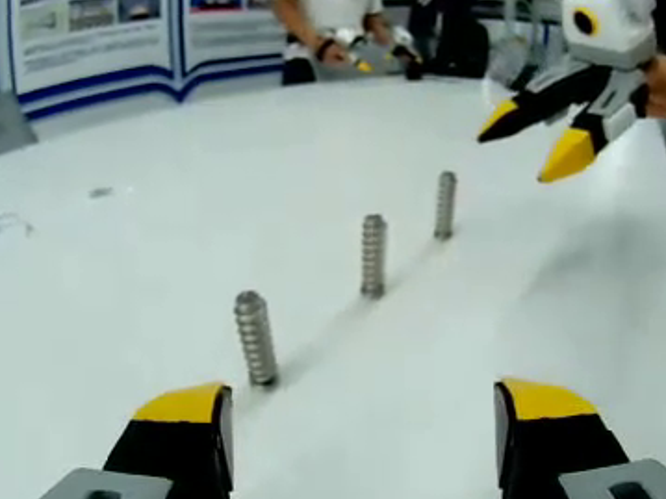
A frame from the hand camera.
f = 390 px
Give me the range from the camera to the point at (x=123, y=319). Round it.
about 10 in
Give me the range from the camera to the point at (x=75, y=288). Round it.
about 11 in
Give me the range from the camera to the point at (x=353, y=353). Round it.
about 9 in
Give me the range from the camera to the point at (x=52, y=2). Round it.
about 51 in
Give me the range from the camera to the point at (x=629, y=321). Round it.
about 9 in
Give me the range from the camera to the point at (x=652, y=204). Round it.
about 15 in
